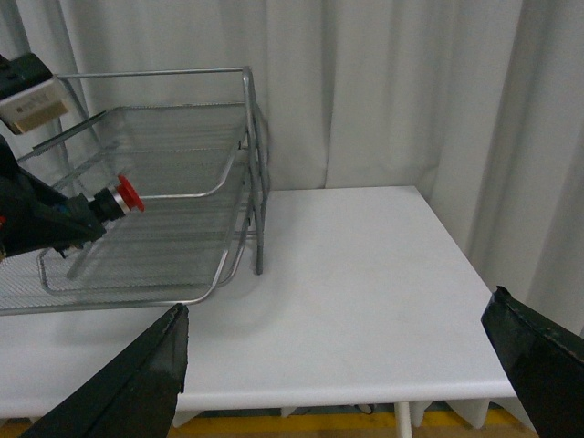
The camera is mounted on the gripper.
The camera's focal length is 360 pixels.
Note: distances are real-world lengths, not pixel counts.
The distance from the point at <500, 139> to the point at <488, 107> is eighty-eight millimetres.
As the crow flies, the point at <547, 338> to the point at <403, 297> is four hundred twenty-one millimetres.
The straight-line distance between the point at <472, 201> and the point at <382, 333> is three hundred eighty-one millimetres.
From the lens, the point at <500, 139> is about six hundred seventy-one millimetres away.
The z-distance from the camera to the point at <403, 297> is four hundred eighty-two millimetres.
